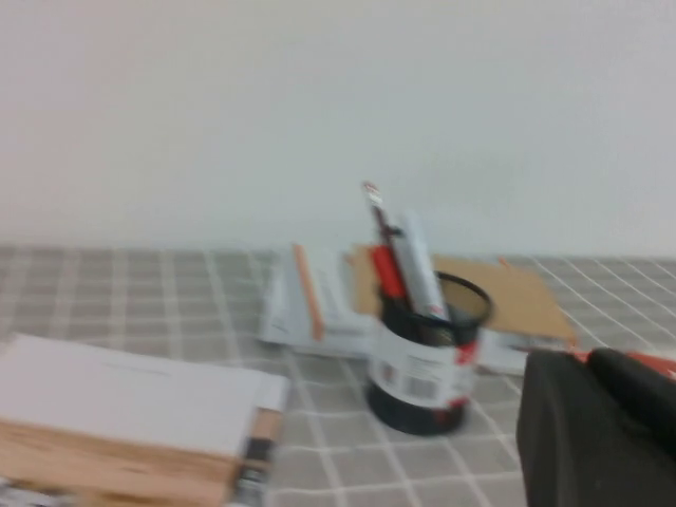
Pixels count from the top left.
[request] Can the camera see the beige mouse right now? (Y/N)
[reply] N.
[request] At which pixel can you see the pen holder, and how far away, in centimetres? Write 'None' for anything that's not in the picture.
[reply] (423, 360), 46.8cm
